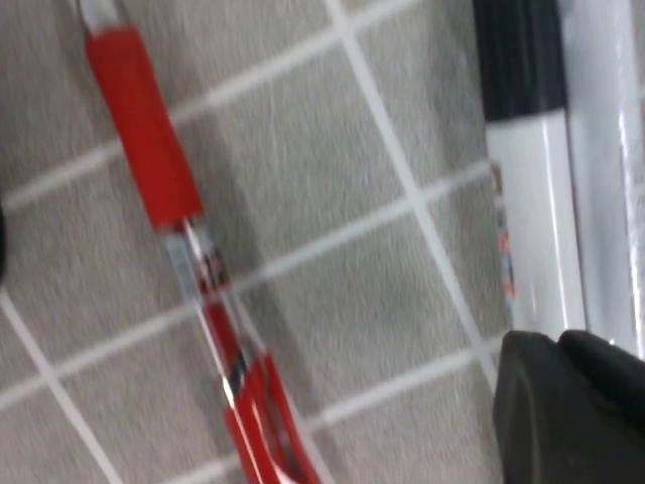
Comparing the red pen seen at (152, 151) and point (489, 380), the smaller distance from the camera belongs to the red pen seen at (152, 151).
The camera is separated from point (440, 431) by 0.152m.
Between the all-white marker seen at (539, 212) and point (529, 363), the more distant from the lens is the all-white marker seen at (539, 212).
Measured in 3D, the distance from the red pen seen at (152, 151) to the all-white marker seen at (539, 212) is 0.083m.
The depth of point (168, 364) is 0.148m.
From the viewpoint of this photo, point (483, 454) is 0.153m away.
